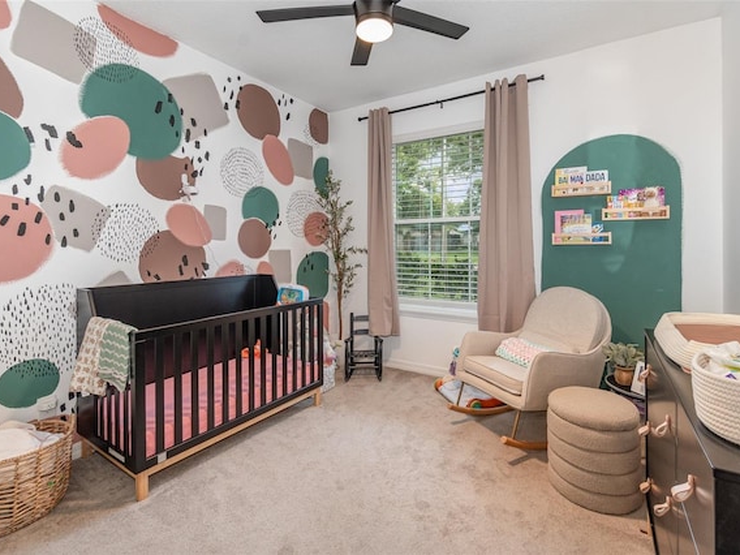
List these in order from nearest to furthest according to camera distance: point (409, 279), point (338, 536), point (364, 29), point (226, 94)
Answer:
1. point (338, 536)
2. point (364, 29)
3. point (226, 94)
4. point (409, 279)

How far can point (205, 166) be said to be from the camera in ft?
9.23

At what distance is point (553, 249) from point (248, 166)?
2.53 m

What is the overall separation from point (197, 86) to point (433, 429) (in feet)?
9.54

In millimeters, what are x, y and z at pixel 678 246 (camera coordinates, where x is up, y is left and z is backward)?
(204, -2061, -2415)

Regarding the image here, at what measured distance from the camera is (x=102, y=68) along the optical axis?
224 centimetres

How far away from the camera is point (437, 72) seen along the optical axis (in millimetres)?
3034

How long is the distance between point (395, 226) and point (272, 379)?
1934 mm

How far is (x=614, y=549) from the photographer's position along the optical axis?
1403 millimetres

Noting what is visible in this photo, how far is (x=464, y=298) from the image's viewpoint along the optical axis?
11.0ft

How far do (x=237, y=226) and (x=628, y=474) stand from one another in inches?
116

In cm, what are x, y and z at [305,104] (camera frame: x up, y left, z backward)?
(169, 63, -366)

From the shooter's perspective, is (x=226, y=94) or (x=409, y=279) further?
(x=409, y=279)

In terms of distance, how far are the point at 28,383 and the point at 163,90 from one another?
193 centimetres

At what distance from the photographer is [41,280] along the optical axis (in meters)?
2.02

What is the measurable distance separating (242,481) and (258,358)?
978 millimetres

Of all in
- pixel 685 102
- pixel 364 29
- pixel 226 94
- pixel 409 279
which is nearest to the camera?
pixel 364 29

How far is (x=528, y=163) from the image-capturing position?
2805 mm

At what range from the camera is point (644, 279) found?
251 centimetres

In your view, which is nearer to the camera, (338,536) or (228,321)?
(338,536)

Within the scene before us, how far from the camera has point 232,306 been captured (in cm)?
292

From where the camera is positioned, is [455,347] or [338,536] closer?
[338,536]

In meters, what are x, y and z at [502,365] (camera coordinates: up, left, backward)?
(-0.55, -0.83, -2.30)
